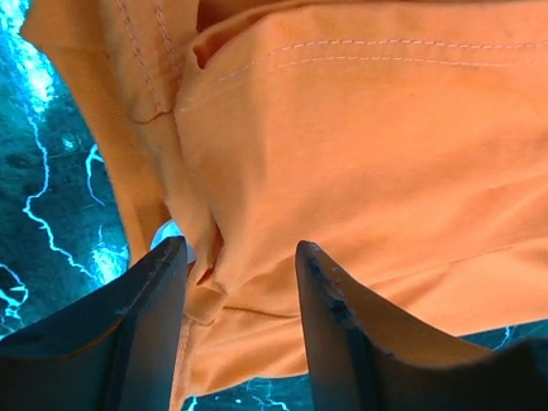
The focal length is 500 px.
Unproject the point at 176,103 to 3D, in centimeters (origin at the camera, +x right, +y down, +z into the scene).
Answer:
(-2.5, -2.6, 12.4)

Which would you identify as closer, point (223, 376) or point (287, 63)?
point (287, 63)

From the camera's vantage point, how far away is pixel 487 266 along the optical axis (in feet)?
0.822

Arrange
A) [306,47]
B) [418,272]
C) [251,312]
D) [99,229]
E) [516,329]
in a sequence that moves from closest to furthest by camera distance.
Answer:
[306,47], [99,229], [251,312], [418,272], [516,329]

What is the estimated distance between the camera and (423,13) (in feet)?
0.432

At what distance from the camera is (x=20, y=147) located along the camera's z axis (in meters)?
0.156

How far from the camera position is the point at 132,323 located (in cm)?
8.1

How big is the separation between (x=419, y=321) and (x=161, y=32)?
0.083 metres

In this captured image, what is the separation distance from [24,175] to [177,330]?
82mm

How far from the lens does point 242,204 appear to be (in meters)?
0.154

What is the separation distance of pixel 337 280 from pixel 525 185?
0.151 metres

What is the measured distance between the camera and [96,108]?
0.151 m

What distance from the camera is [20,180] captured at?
0.164m

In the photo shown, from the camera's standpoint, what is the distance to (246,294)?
20.5cm

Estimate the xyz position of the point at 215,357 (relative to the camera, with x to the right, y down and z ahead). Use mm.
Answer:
(-28, 73, 239)

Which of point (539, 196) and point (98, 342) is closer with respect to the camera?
point (98, 342)

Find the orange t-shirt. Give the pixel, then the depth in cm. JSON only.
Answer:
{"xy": [411, 132], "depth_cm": 17.8}

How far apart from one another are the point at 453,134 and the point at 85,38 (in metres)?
0.128
